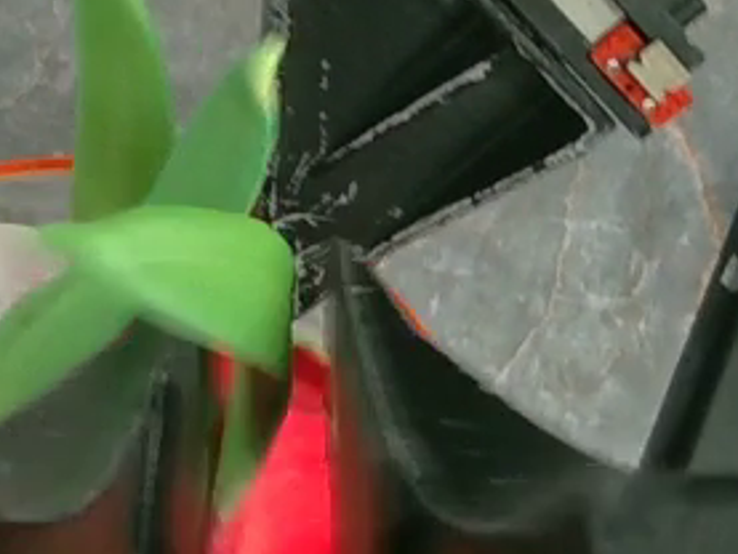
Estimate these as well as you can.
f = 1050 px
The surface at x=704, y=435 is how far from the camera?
49.3 centimetres.
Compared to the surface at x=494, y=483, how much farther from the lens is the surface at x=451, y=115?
11.6 centimetres.
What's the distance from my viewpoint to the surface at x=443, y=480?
7.5 centimetres.
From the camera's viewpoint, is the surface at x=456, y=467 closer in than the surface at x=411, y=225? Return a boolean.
True
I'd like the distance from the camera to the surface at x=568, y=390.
48.0 centimetres.
